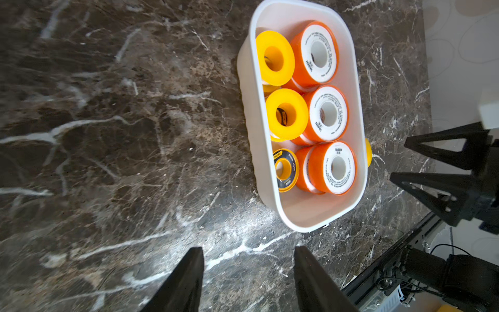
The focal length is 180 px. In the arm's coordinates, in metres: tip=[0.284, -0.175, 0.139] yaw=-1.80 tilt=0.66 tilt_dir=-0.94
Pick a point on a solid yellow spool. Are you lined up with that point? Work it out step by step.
Solid yellow spool: at (274, 51)
Where the gripper would land if it went straight down: (198, 201)
Offset right in the picture ≈ 0.081 m
Offset up in the picture ≈ 0.170 m
Picture right, in the arm's axes = (cos(yaw), sin(yaw)) = (cos(-1.80), sin(-1.80)) = (-0.227, -0.974)
Picture up, in the arm's axes = (-sin(yaw), cos(yaw)) = (0.974, -0.227)
Move = offset right × picture right + offset up × picture up = 0.081 × (-0.227, -0.974) + 0.170 × (0.974, -0.227) = (0.147, -0.117) m
New position = tip + move = (0.284, -0.175) + (0.147, -0.117) = (0.431, -0.292) m
Length of the move = √(0.147² + (-0.117)²) = 0.188 m
Lined up (within 0.02 m)? 0.188 ≥ 0.02, so no
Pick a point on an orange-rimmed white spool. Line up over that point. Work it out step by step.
Orange-rimmed white spool: at (314, 44)
Where the gripper would land if it went straight down: (198, 201)
Offset right in the picture ≈ 0.140 m
Offset up in the picture ≈ 0.189 m
Picture right, in the arm's axes = (cos(yaw), sin(yaw)) = (cos(-1.80), sin(-1.80)) = (-0.227, -0.974)
Picture up, in the arm's axes = (-sin(yaw), cos(yaw)) = (0.974, -0.227)
Move = offset right × picture right + offset up × picture up = 0.140 × (-0.227, -0.974) + 0.189 × (0.974, -0.227) = (0.152, -0.179) m
New position = tip + move = (0.284, -0.175) + (0.152, -0.179) = (0.436, -0.354) m
Length of the move = √(0.152² + (-0.179)²) = 0.235 m
Lined up already (within 0.02 m)? 0.235 ≥ 0.02, so no
